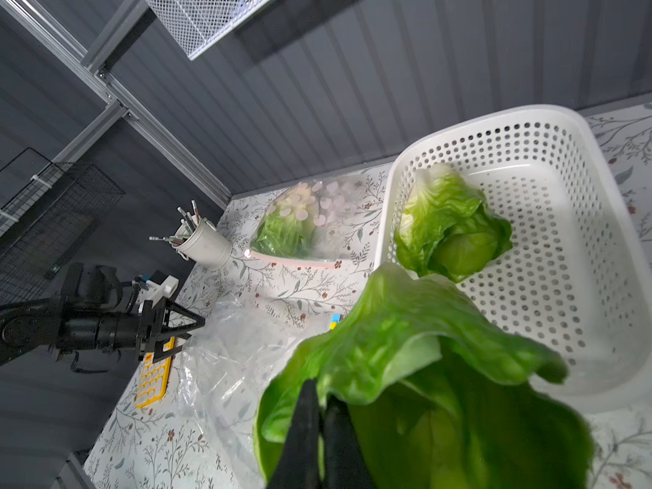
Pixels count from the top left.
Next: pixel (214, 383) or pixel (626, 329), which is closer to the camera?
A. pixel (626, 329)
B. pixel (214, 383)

A.

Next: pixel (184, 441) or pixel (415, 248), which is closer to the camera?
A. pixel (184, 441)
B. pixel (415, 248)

B.

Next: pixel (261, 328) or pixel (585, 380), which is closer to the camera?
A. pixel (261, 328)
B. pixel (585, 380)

B.

